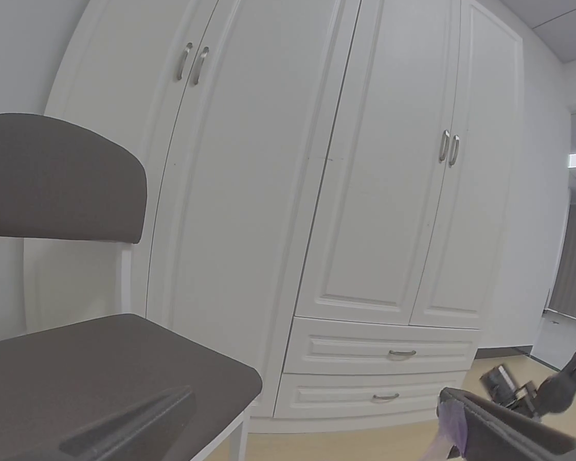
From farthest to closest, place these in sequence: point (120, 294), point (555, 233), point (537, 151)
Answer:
point (555, 233), point (537, 151), point (120, 294)

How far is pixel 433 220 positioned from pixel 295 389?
69.8cm

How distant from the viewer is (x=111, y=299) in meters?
0.627

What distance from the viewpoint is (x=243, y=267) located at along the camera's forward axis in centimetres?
69.0

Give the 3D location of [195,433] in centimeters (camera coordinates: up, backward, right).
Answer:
(-23.4, -25.3, -11.5)

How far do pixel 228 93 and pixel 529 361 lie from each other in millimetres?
2865

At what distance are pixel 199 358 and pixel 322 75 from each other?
747mm

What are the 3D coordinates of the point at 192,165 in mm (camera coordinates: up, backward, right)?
(163, -651, -239)

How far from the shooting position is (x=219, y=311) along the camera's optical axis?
2.253 feet

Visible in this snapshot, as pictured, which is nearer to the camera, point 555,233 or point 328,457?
point 328,457

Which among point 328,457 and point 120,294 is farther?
point 328,457

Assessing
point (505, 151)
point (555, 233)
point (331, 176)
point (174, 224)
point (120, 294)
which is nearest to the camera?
point (120, 294)

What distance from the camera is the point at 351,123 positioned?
0.714m

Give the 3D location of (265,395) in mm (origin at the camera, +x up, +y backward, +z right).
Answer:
(-502, -724, -77)

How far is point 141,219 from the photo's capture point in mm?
569

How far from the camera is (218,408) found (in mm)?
307

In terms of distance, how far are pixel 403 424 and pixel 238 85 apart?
1312mm

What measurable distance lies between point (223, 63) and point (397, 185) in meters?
0.590

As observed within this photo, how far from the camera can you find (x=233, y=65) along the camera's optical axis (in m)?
0.649

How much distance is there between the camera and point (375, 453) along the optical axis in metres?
0.688

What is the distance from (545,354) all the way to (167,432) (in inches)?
122.59

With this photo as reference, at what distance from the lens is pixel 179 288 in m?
0.665

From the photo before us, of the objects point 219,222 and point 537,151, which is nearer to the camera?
point 219,222
